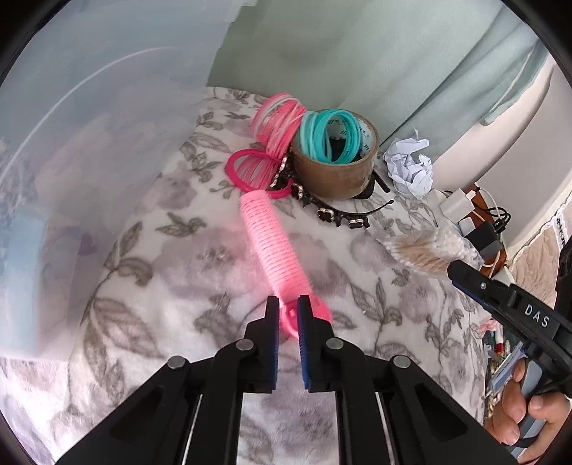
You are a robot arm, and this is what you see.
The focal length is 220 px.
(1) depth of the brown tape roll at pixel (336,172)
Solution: about 7.0 in
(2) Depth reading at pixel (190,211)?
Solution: about 6.3 in
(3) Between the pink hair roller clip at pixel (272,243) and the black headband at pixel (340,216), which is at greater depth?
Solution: the black headband
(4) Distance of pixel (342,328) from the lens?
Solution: about 6.0 in
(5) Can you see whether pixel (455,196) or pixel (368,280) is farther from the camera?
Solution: pixel (455,196)
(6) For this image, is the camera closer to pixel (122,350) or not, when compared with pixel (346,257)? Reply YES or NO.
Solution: YES
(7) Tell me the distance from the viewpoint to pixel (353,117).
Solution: about 7.3 in
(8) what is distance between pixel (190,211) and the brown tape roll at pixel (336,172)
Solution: about 4.9 in
